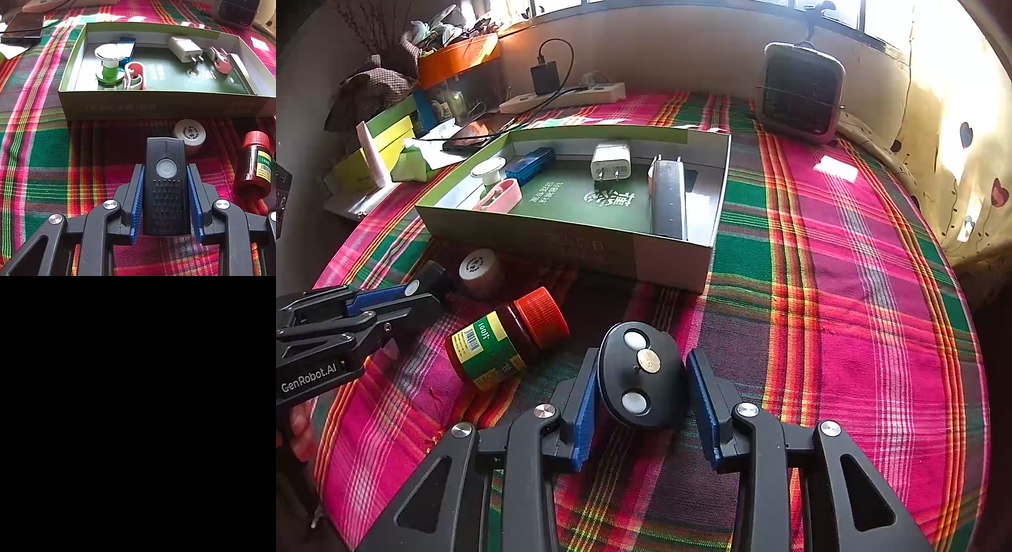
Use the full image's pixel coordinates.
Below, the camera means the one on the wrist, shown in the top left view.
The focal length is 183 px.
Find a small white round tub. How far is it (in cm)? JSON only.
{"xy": [190, 133], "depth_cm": 14.7}
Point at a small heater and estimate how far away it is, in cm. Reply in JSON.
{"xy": [237, 0], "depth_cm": 34.4}
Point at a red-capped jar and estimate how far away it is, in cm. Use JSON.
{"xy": [253, 173], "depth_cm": 11.9}
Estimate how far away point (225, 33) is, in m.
0.260
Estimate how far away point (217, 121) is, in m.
0.186
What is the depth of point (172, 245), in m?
0.106
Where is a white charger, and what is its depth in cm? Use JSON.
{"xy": [185, 48], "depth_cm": 22.6}
